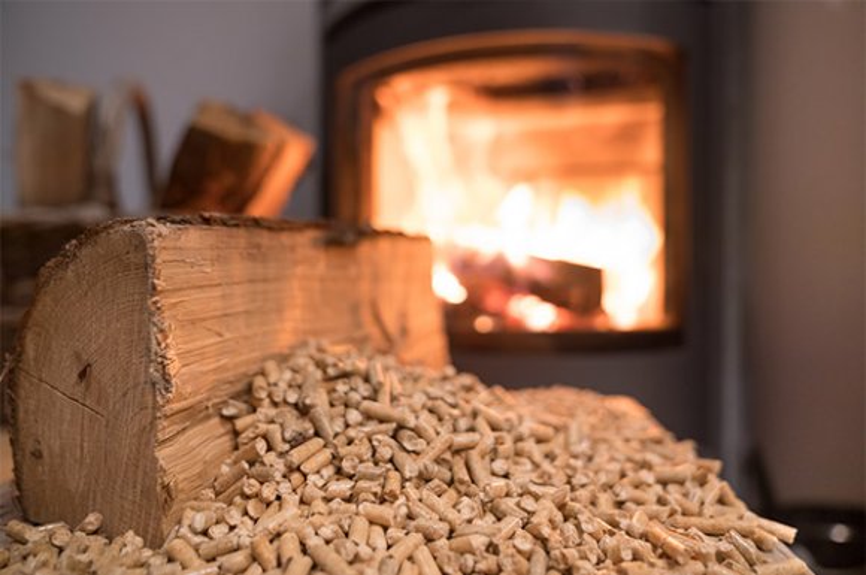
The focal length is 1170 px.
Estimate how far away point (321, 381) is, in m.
0.914
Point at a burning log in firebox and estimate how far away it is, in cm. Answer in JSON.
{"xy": [526, 290], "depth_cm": 136.9}
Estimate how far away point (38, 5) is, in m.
1.669
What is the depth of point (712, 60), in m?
1.390
